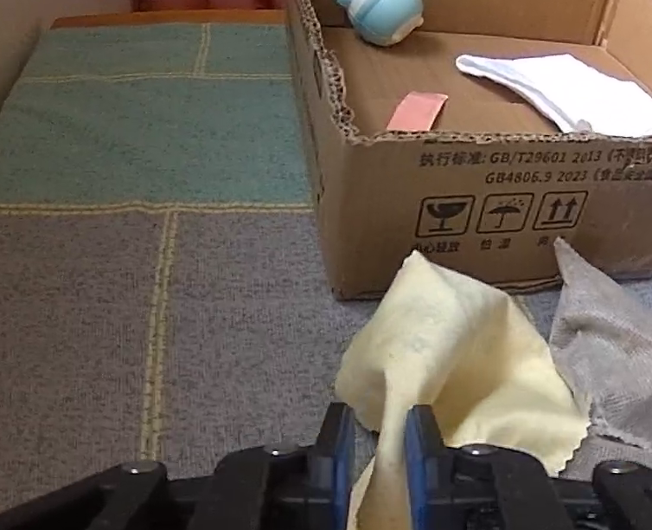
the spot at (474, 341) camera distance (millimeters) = 155
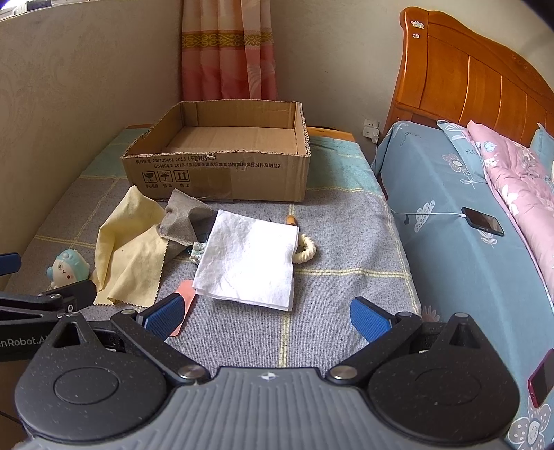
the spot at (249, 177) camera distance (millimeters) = 324
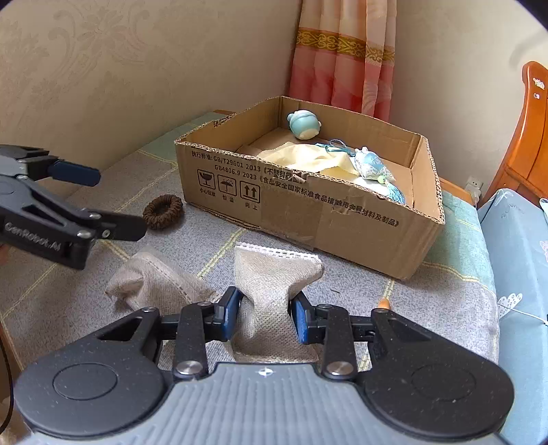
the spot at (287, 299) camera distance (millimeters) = 117
